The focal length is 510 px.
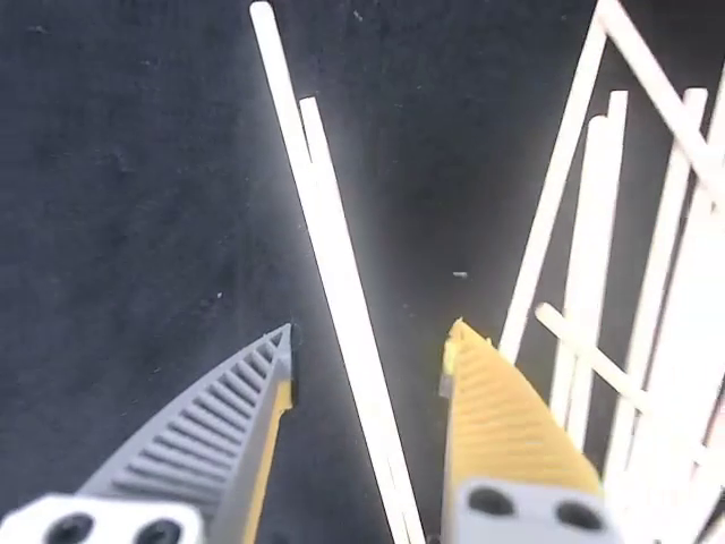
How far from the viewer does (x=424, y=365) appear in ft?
0.545

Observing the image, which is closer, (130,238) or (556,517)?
(556,517)

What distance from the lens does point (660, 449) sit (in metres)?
0.179

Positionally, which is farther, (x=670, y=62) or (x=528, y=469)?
(x=670, y=62)

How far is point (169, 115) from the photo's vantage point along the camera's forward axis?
143 mm

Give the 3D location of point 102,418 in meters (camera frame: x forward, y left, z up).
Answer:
(0.163, 0.078, -0.048)

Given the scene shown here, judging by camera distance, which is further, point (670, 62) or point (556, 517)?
point (670, 62)

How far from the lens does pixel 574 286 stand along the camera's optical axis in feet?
0.533

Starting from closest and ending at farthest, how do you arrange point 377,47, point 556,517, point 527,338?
point 556,517 → point 377,47 → point 527,338

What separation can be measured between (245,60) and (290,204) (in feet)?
0.133

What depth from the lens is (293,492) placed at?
0.572 ft

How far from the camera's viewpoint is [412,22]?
0.459ft

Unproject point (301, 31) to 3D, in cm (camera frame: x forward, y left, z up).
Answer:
(13.9, 1.3, 6.3)

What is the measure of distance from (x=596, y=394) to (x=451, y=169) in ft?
0.302

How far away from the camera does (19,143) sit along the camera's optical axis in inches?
5.61

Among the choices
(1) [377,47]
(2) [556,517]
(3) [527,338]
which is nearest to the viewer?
(2) [556,517]

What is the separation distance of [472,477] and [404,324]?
8.2cm

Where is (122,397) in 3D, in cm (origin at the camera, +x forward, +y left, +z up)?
(16.2, 7.1, -4.1)

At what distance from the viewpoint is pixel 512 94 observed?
14.5 cm

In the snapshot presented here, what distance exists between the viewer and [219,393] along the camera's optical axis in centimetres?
10.3

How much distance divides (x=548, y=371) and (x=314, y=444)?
0.081 metres

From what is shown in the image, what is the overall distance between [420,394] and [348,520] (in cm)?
5.3

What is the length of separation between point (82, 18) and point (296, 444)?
139mm
